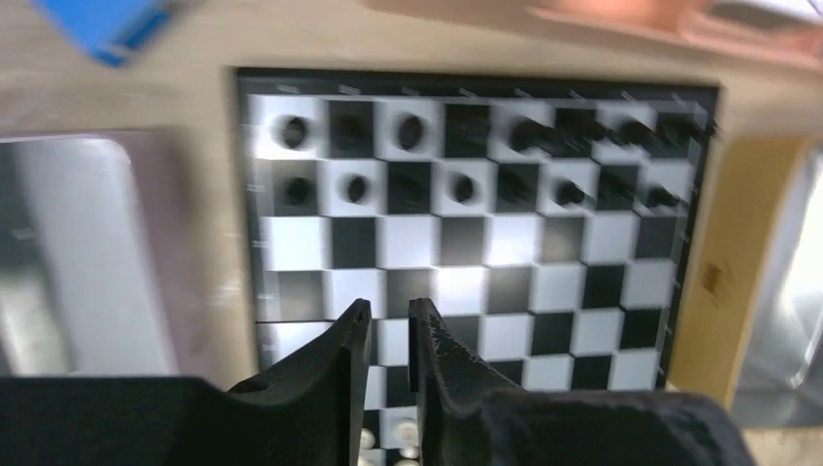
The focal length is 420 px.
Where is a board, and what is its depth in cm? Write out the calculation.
Position in the image: (568, 285)
Endpoints: (251, 263), (683, 279)
Span in the image = √((683 - 251)² + (279 - 263)²) = 432 px
True span ≈ 27.1 cm
Distance = focal length · true span / span in the image = 420 · 27.1 / 432 = 26.3 cm
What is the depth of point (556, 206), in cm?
24.7
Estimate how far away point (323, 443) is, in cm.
6.3
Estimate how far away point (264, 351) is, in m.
0.250
